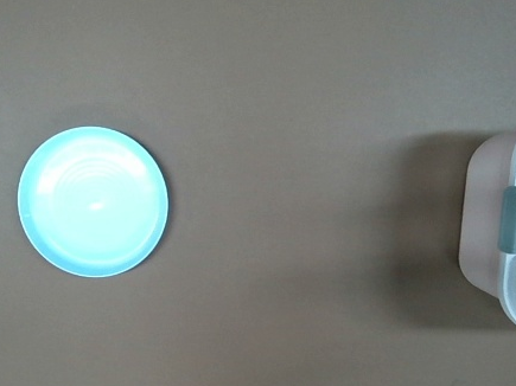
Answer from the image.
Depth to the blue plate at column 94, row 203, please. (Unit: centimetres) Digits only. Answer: 57.1
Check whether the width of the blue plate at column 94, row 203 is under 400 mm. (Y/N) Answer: Y
